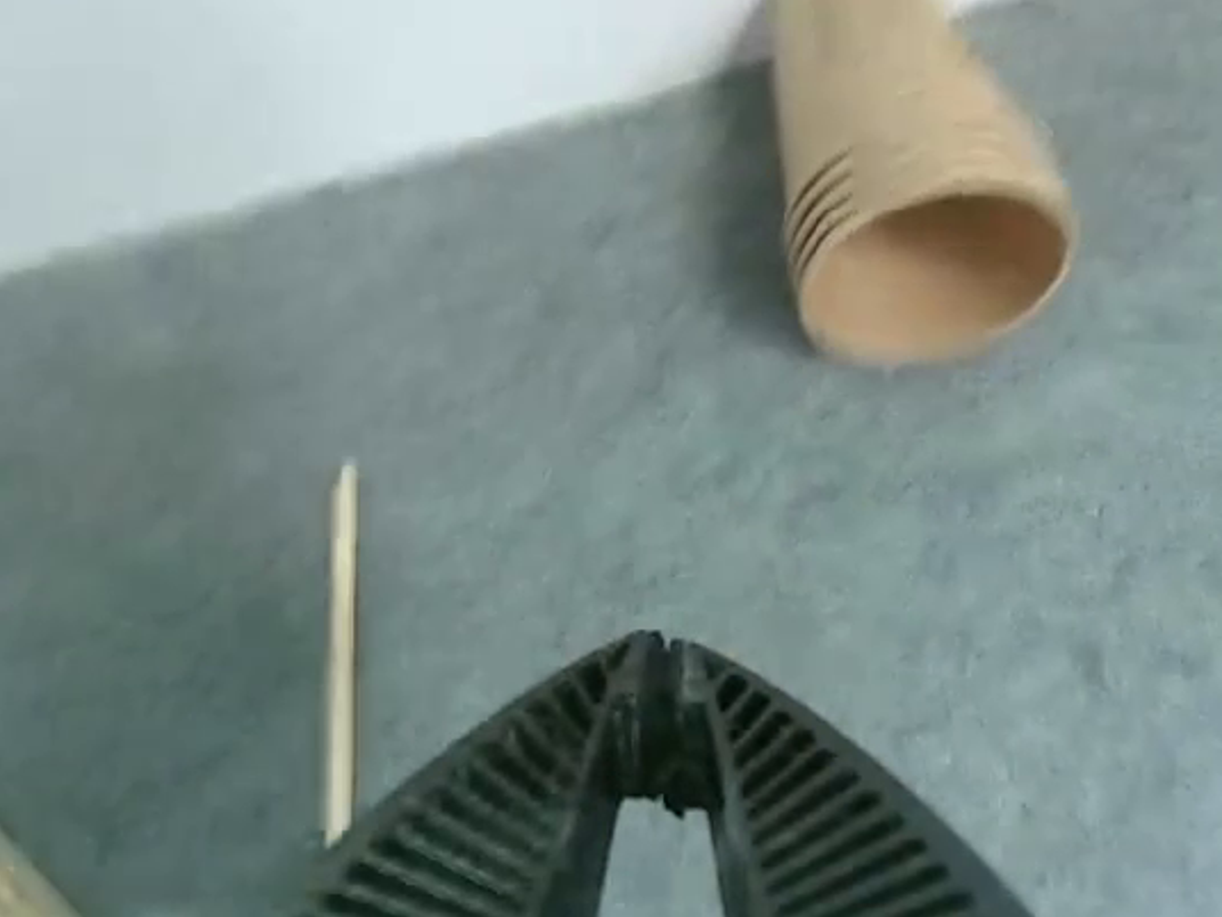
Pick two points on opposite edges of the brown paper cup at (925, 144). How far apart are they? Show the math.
Actual size ~ 6.6 cm
Edges: (785, 173), (1029, 124)
Size in the image = sqrt((1029 - 785)**2 + (173 - 124)**2) = 249 px
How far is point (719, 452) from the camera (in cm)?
31.0
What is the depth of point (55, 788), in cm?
29.2
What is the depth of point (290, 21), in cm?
29.1
